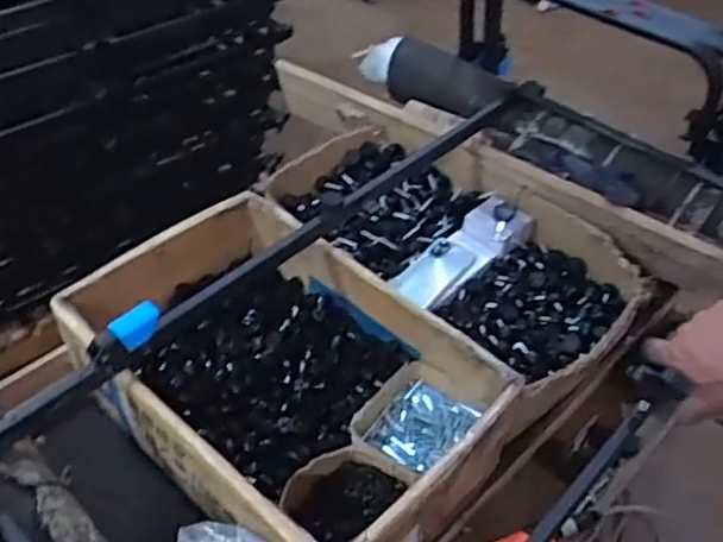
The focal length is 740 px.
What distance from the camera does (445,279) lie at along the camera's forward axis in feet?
3.786

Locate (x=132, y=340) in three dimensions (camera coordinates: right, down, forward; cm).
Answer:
(-25.8, 7.8, 83.3)

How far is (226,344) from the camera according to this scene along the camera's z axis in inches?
41.72

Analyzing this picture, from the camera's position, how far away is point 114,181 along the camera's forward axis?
1.815 metres

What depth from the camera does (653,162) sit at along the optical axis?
1170mm

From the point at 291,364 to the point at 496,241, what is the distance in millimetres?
386

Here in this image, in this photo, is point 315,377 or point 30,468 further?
point 315,377

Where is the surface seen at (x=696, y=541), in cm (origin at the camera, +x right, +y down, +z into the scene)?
(50.4, 40.7, 111.4)

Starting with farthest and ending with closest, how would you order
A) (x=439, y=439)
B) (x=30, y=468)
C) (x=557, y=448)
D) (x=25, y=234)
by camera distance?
(x=25, y=234) > (x=557, y=448) > (x=439, y=439) > (x=30, y=468)

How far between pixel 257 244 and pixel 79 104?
72.6 cm

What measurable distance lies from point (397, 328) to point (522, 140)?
46.1 cm

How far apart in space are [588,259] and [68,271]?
1407mm

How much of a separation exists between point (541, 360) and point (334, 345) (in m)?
0.300

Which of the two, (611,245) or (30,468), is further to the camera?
(611,245)

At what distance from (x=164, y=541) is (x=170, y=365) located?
252mm

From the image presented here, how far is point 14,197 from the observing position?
172.8 cm

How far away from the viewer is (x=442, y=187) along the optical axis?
1.283 m

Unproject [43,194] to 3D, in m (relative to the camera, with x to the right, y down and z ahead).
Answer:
(-0.754, -0.182, 1.754)

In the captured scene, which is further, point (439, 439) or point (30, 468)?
point (439, 439)

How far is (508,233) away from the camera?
1180 mm

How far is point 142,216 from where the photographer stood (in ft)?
6.370

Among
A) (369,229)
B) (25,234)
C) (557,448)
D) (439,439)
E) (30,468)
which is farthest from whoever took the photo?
(25,234)

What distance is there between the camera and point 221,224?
1.095 metres
